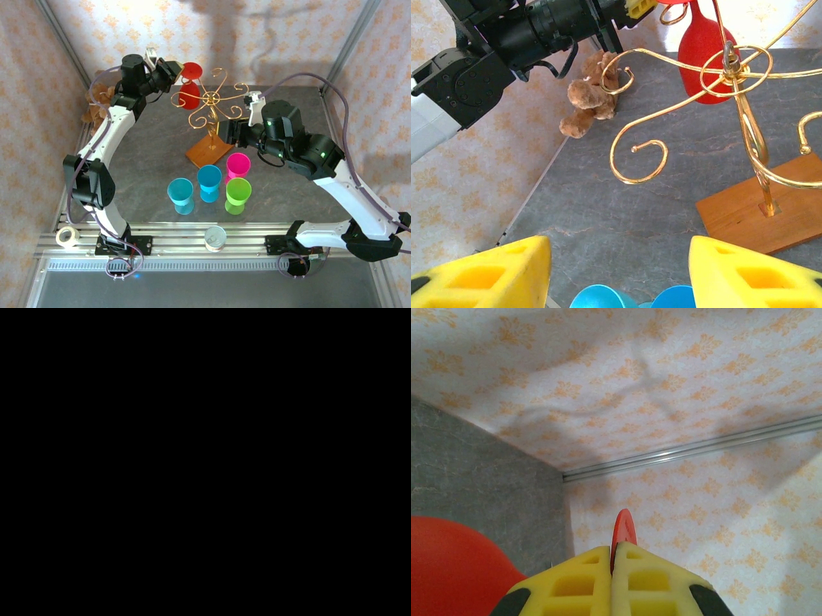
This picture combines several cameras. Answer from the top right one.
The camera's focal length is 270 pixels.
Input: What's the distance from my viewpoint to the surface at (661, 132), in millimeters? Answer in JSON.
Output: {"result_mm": 653}
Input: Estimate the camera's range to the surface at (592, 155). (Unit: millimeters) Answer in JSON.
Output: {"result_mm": 727}
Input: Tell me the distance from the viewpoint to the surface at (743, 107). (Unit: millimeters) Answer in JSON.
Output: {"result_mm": 249}
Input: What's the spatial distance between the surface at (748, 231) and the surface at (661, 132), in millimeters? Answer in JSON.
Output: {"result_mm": 300}
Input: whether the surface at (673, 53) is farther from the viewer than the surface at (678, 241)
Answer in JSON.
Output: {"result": true}
